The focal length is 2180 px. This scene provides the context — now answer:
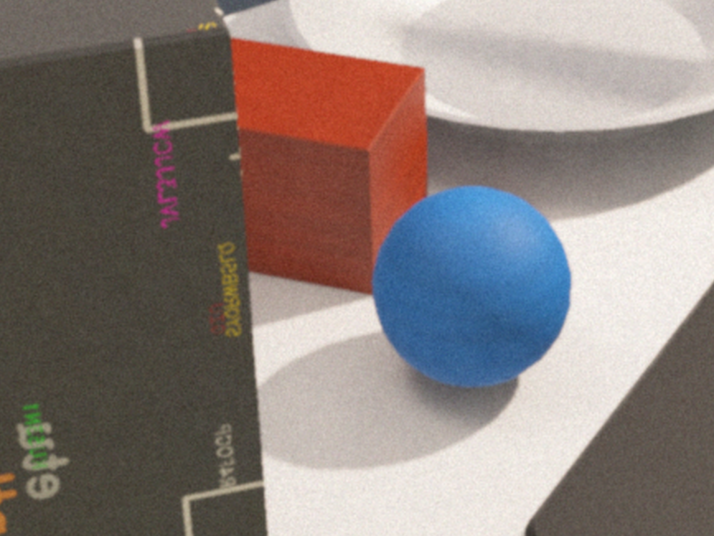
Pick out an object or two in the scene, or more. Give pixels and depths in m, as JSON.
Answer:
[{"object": "ball", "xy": [472, 286], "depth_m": 0.462}, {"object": "plate", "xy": [561, 0], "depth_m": 0.630}]

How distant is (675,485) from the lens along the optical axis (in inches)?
17.44

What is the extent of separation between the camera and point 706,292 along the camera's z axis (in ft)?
1.64

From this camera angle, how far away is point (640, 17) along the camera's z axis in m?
0.62

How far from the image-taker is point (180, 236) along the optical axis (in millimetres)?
287

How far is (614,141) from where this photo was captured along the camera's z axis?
0.57 m

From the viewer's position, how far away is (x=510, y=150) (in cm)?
57.2

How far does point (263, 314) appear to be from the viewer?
516mm
